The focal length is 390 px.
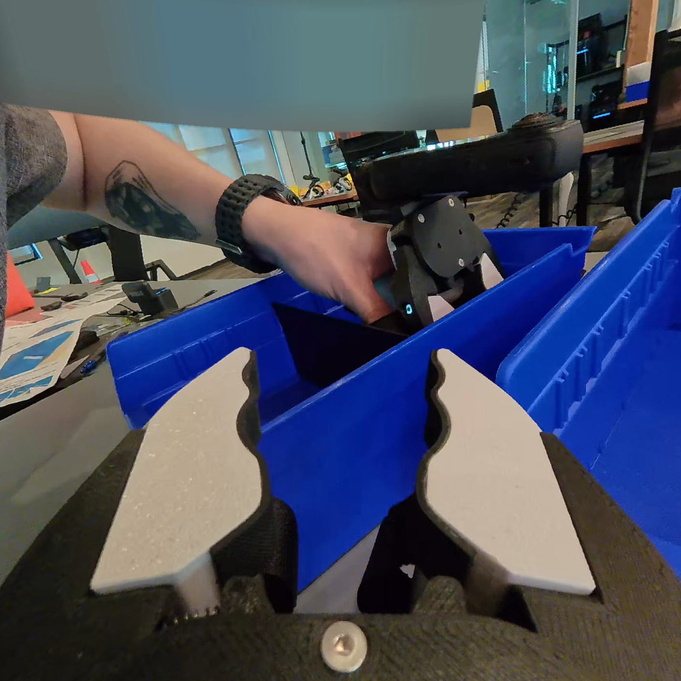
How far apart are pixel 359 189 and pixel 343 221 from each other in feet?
0.093

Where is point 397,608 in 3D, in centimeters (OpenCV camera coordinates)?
(2.5, 11.9, 16.1)

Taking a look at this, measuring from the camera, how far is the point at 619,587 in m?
0.057

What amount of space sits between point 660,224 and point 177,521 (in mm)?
326

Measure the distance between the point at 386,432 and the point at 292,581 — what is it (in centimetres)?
10.5

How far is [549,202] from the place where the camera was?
230.4 centimetres

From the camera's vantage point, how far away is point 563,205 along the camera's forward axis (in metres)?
2.505

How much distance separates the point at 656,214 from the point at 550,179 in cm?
11.2

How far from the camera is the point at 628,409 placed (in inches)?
9.48

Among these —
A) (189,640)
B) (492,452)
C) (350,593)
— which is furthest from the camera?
(350,593)

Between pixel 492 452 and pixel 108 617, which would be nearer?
pixel 108 617

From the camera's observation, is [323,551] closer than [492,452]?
No

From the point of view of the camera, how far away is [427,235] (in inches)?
9.80

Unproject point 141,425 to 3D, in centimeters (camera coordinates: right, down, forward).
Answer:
(-14.6, 6.3, 28.2)

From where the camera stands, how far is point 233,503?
0.231 ft

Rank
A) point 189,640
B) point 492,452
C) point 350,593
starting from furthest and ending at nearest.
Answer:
point 350,593, point 492,452, point 189,640

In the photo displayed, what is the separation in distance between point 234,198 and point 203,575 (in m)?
0.271

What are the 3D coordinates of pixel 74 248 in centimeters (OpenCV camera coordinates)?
(-214.2, -71.8, 324.4)

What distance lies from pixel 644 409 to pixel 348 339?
191 mm

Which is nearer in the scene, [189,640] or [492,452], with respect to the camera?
[189,640]

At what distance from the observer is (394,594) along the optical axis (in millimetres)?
166

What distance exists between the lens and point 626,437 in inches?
8.67

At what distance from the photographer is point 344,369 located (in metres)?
0.297
